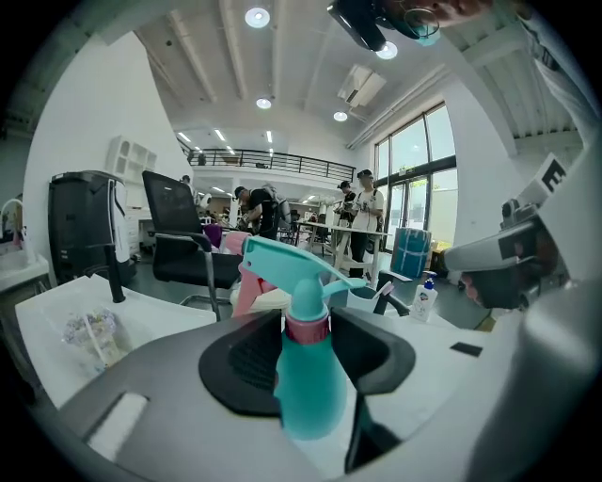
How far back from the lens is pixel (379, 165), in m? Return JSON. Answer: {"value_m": 4.803}
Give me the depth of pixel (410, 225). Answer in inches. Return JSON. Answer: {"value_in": 136.6}
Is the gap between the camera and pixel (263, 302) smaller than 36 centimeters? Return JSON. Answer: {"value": false}
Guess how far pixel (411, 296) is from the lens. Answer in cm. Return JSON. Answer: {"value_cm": 153.4}
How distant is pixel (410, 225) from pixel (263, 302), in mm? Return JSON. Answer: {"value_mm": 4400}
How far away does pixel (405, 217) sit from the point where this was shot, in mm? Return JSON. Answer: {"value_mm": 3613}
